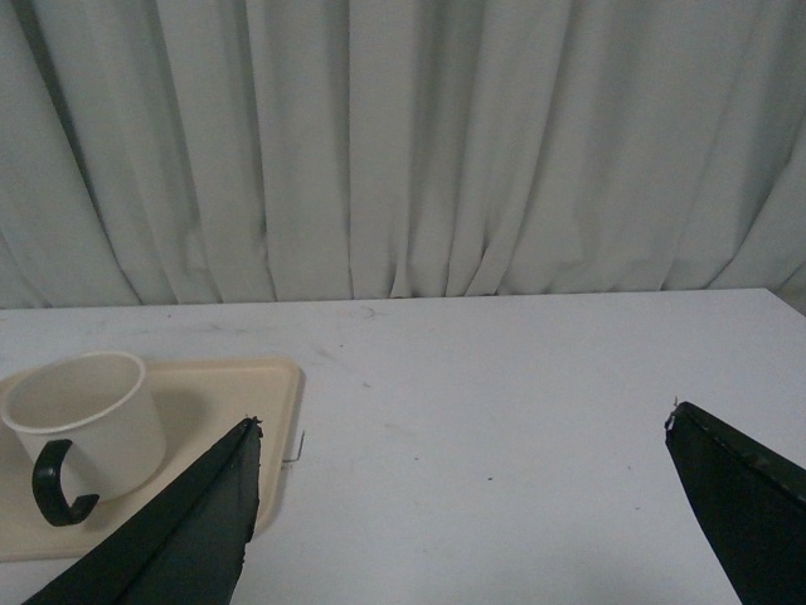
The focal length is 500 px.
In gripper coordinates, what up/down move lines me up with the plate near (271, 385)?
Down by 0.258 m.
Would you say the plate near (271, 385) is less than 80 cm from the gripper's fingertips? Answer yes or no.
Yes.
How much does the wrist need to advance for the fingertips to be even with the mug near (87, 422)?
0.182 m.
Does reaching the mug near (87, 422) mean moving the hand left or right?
Left.
